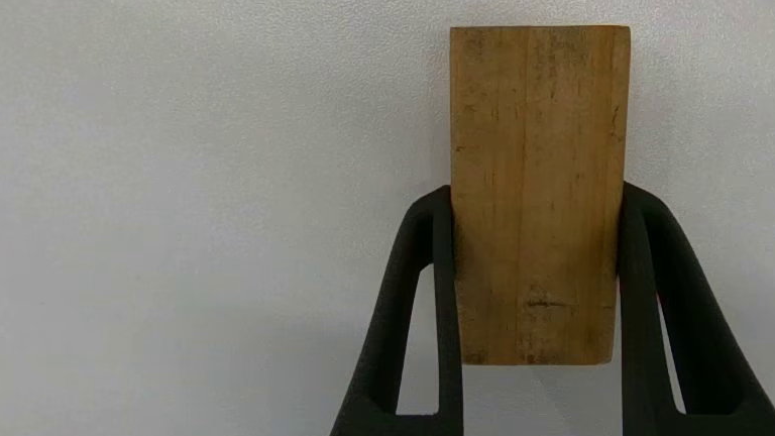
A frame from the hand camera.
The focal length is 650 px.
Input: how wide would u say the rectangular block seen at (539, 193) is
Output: 3.2 cm
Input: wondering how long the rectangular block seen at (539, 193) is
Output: 6.5 cm
